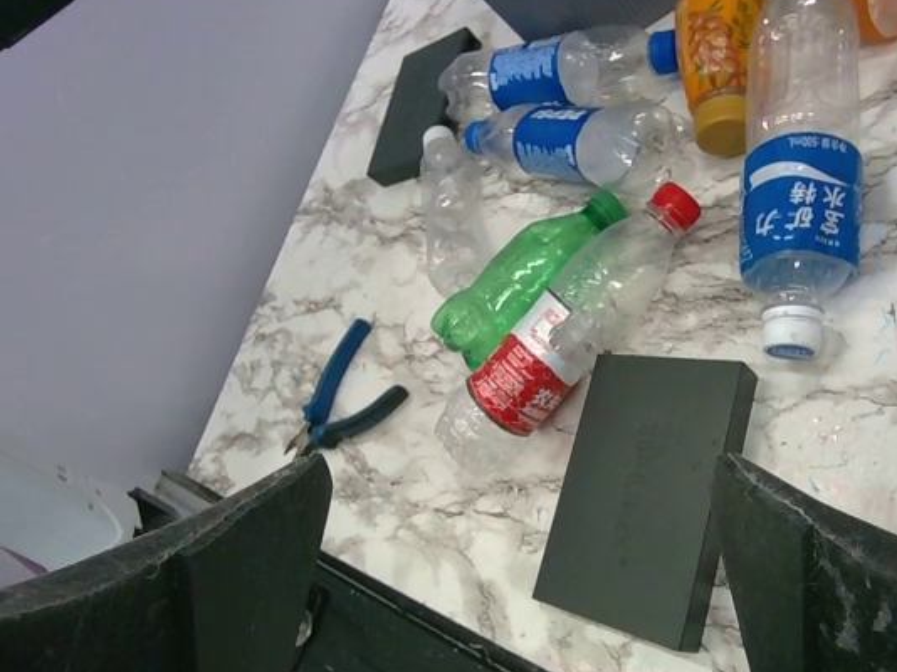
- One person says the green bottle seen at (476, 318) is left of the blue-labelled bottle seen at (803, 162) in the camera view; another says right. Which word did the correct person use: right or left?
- left
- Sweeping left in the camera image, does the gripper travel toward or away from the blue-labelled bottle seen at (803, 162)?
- away from
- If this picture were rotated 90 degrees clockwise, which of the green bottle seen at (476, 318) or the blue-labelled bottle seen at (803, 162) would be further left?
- the green bottle
